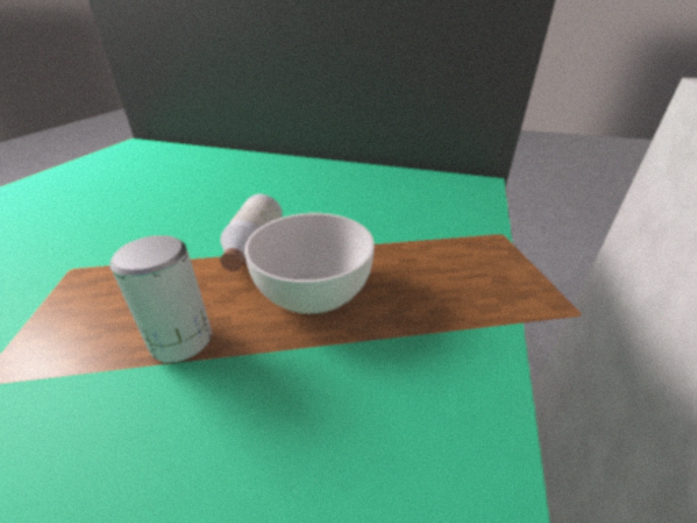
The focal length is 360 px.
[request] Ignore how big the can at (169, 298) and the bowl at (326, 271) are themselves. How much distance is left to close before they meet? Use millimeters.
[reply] 57
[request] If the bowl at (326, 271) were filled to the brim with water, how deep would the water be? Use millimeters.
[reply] 74
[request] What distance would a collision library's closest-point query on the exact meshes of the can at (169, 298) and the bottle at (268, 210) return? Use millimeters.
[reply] 80
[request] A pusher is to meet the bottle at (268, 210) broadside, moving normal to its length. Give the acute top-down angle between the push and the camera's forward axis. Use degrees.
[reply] 84
